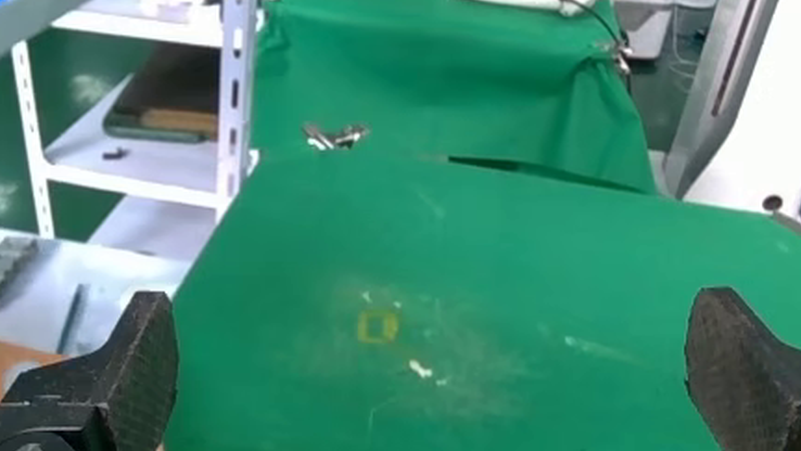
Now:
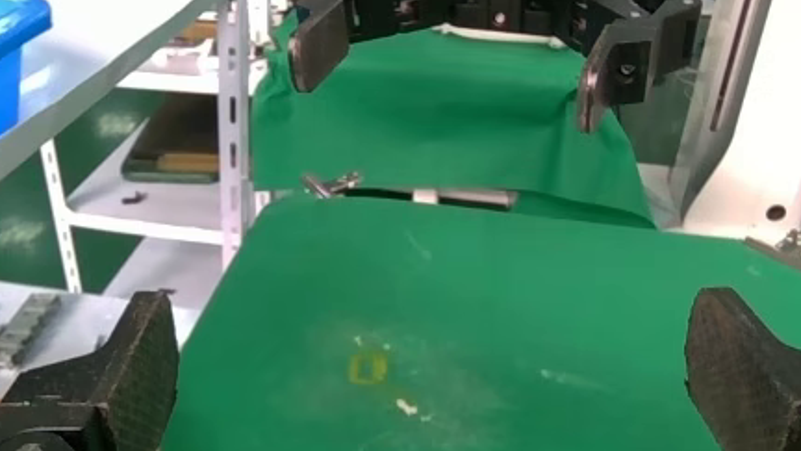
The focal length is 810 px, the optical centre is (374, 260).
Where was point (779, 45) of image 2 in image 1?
[788, 30]
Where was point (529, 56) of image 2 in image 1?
[539, 23]
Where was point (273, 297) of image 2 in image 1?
[274, 248]
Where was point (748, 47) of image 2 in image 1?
[754, 35]
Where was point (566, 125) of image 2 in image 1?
[574, 96]
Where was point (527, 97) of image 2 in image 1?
[536, 64]
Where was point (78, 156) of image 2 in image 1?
[56, 112]
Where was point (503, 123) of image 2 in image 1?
[509, 90]
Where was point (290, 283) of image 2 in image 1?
[292, 233]
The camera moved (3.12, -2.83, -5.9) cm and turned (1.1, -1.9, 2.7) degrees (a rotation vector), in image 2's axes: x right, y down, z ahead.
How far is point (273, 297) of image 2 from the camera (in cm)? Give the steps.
Match in image 1: (274, 248)
Lens distortion: small
Without the rotation = (274, 248) rotated by (-1.1, 1.9, -2.7) degrees = (301, 268)
Shift in y = 268 - 297 = -29 px
Pixels from centre = 268 - 260 = 8 px
Depth = (focal length * move down - pixels from centre * move ahead) / shift = (810 * (-2.83) - 8 * (-5.9)) / (-29) = (-2292.3 - (-47.2)) / (-29) = -2245.1 / (-29) = 77.4 cm
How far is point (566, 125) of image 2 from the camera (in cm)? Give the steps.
Match in image 1: (574, 96)
Lens distortion: small
Without the rotation = (574, 96) rotated by (-1.1, 1.9, -2.7) degrees = (594, 101)
Shift in x = 594 - 566 = 28 px
Pixels from centre = 594 - 374 = 220 px
Depth = (focal length * move right - pixels from centre * move ahead) / shift = (810 * 3.12 - 220 * (-5.9)) / 28 = (2527.2 - (-1298)) / 28 = 3825.2 / 28 = 136.6 cm
